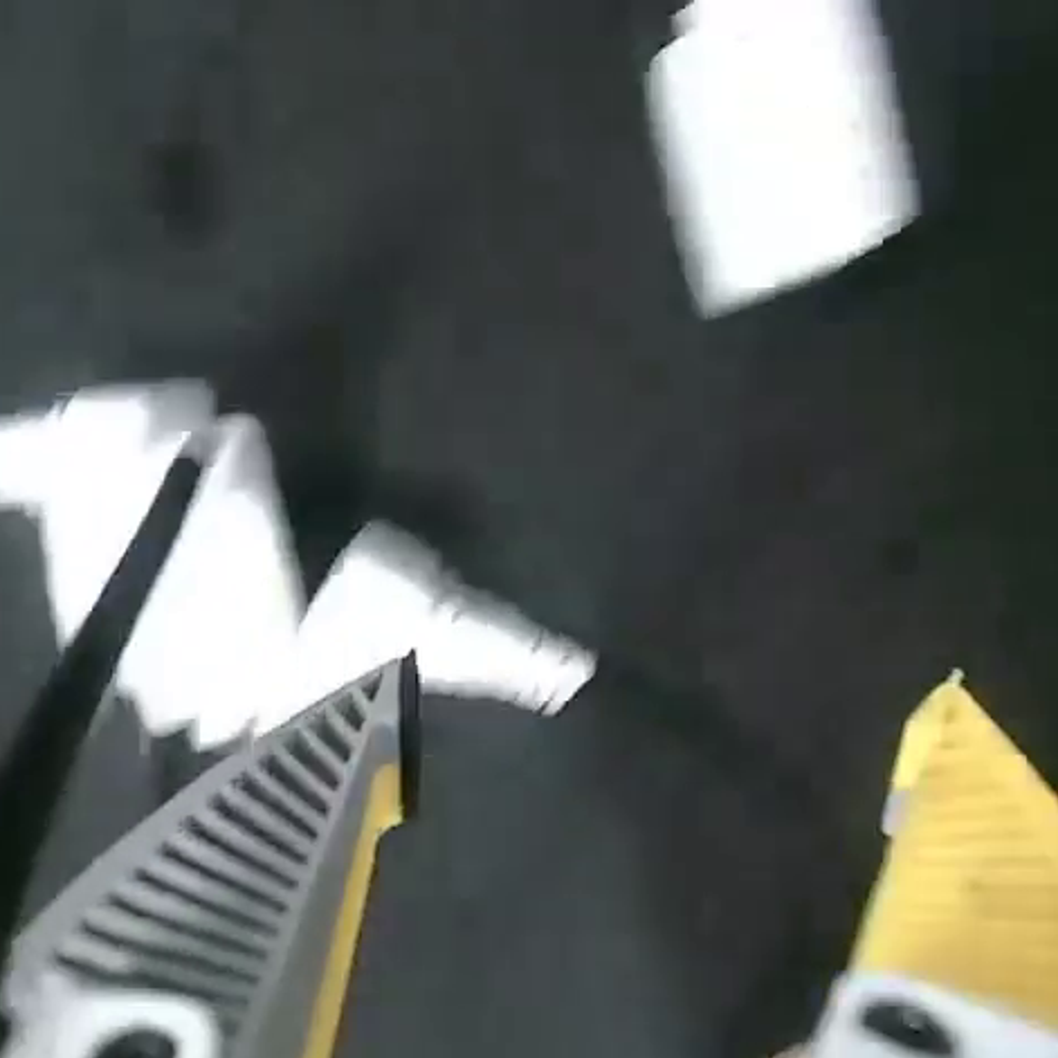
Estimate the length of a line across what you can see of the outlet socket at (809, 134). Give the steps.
Actual size ≈ 4.8 cm
Edges: (660, 167), (902, 115)
Apparent size = √((902 − 660)² + (167 − 115)²) = 248 px
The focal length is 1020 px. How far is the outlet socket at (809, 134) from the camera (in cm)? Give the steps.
Distance = focal length × actual size / apparent size = 1020 × 4.8 / 248 = 19.7 cm
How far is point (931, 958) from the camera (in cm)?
7.9
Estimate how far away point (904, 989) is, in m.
0.073
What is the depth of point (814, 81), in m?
0.190
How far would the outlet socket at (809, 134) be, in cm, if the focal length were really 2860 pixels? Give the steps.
Distance = focal length × actual size / apparent size = 2860 × 4.8 / 248 = 55.4 cm
